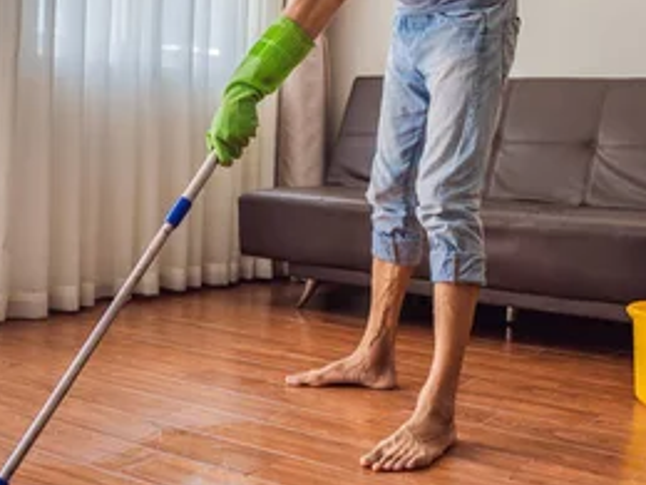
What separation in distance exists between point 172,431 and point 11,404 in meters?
0.35

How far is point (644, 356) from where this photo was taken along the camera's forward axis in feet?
6.70

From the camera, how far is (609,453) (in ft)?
5.65

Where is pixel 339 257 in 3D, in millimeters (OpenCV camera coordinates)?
(49, 41, 2866)

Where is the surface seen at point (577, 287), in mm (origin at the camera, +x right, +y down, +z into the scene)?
(659, 113, 2494)

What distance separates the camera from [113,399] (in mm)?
1959

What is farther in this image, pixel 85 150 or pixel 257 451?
pixel 85 150

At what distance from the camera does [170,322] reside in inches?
108

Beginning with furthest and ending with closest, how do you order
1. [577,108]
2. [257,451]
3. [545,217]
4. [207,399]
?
[577,108], [545,217], [207,399], [257,451]

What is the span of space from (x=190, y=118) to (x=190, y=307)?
63cm

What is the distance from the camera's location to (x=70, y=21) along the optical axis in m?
2.74

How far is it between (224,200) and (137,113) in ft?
1.75

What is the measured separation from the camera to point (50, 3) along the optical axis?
266cm

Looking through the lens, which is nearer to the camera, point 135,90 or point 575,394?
point 575,394

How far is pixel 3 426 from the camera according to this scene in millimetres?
1757

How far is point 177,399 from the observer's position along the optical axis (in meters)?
1.98

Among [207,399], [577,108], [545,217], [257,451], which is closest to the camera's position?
[257,451]

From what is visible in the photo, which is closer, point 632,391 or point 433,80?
point 433,80

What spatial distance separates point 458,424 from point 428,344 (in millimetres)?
734

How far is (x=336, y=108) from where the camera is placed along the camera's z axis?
376 centimetres

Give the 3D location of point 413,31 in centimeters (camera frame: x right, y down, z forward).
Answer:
(17, -40, 178)

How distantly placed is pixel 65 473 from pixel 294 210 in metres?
1.50

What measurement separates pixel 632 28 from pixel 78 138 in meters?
1.84
